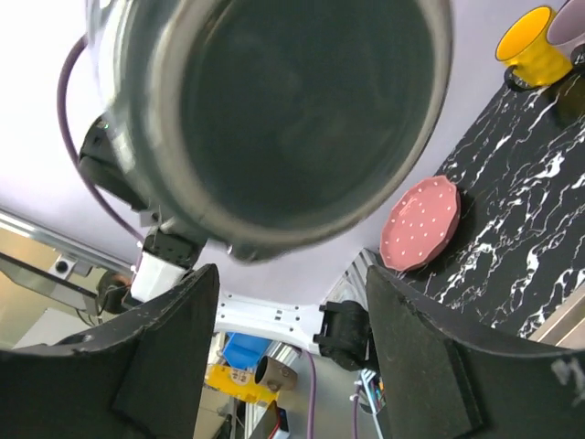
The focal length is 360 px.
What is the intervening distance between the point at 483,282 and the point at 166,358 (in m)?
0.504

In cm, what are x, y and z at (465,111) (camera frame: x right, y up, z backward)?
(33.8, 22.4, -70.7)

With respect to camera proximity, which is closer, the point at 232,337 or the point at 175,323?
the point at 175,323

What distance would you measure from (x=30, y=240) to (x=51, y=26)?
0.434 metres

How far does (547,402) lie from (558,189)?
1.695 feet

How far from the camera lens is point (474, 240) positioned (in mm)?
546

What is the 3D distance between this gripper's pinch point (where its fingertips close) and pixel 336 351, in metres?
0.394

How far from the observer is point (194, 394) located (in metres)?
0.111

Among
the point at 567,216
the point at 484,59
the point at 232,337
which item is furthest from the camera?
the point at 232,337

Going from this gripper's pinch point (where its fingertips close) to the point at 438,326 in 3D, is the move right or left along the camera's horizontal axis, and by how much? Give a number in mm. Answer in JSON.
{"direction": "right", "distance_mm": 34}

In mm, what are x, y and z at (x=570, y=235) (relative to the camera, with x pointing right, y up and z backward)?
(322, -14, -415)

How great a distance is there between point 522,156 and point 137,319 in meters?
0.604

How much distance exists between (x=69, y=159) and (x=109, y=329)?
0.750m

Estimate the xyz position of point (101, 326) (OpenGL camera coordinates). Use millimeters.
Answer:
(-46, -24, -84)

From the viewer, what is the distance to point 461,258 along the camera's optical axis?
0.554m

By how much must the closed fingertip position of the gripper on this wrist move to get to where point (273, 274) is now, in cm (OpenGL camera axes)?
(-5.1, -10.2, -70.2)

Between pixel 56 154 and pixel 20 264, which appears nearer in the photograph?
pixel 20 264

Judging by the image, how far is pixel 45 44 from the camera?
1.990 ft

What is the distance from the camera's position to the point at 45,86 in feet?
2.085

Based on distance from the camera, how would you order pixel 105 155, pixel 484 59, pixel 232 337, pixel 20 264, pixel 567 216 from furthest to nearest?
pixel 232 337 > pixel 484 59 > pixel 20 264 > pixel 567 216 > pixel 105 155

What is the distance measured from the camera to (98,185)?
304 millimetres

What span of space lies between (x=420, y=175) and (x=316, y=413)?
0.525m

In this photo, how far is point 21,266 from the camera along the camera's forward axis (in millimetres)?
628

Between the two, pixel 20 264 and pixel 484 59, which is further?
pixel 484 59

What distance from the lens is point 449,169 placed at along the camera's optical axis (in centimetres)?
68.9

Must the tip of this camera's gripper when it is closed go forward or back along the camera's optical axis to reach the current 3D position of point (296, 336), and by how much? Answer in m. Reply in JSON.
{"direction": "forward", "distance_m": 0.374}

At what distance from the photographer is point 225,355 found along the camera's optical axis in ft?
3.346
